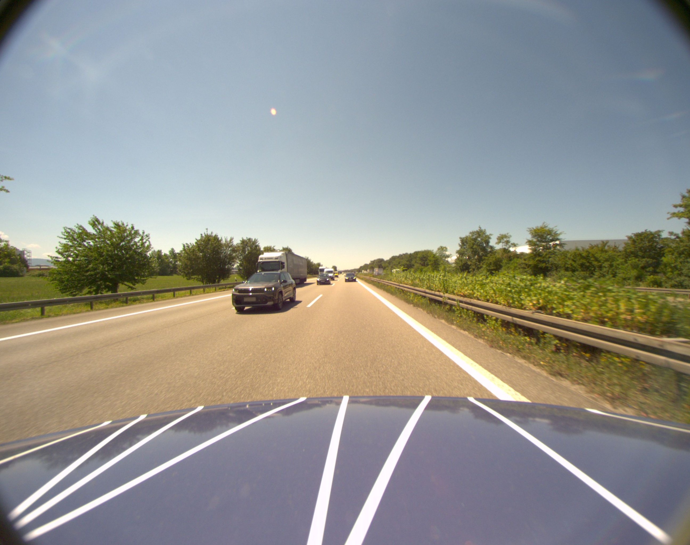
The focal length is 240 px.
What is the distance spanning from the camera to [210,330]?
294 inches

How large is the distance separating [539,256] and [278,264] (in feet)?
110

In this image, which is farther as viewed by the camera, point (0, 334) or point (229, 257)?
point (229, 257)

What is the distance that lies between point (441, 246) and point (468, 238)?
18.8 m

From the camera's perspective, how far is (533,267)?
109 ft

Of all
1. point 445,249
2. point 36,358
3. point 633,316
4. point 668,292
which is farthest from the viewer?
point 445,249

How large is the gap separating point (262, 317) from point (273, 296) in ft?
2.96

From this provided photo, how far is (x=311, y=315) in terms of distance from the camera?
9.46 metres

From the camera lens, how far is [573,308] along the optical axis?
4005 mm

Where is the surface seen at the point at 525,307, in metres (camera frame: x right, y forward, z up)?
(3.71, 5.01, -0.66)

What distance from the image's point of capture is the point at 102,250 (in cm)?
1958

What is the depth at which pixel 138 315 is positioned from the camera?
1116 centimetres

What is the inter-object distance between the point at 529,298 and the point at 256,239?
1753 inches

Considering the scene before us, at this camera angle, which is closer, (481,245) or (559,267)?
(559,267)

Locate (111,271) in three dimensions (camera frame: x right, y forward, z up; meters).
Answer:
(-18.26, 18.85, 0.31)

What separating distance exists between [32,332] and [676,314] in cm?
1573

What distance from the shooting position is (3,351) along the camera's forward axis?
5.90 metres

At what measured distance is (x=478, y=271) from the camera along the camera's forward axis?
156 ft

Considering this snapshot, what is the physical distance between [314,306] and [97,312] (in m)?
11.0

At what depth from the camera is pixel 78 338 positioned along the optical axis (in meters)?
7.04

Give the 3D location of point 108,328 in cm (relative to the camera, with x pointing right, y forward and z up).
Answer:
(-796, 811, -179)

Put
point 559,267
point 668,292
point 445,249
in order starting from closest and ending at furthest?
point 668,292
point 559,267
point 445,249

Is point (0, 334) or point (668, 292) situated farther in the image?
point (668, 292)
